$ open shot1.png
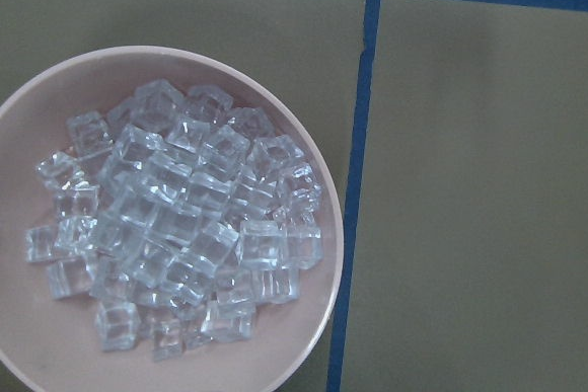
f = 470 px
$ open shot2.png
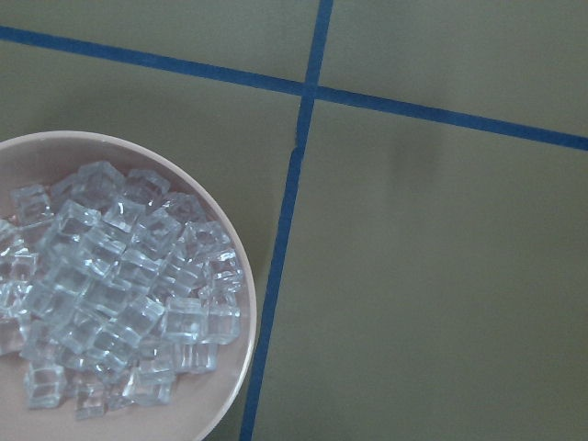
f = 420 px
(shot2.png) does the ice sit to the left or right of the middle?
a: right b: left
b
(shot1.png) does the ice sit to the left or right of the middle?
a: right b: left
b
